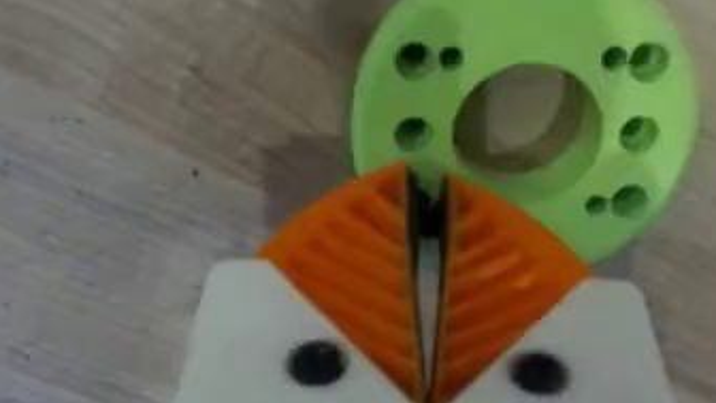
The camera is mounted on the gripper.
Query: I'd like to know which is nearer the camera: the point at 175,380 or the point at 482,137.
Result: the point at 482,137
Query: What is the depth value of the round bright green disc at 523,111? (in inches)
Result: approximately 8 inches
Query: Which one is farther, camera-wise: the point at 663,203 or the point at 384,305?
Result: the point at 663,203
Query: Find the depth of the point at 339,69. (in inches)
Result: approximately 8 inches
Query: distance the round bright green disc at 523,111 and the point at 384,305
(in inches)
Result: approximately 3 inches
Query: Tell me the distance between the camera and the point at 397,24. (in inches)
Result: approximately 7 inches
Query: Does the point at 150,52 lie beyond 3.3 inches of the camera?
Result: yes
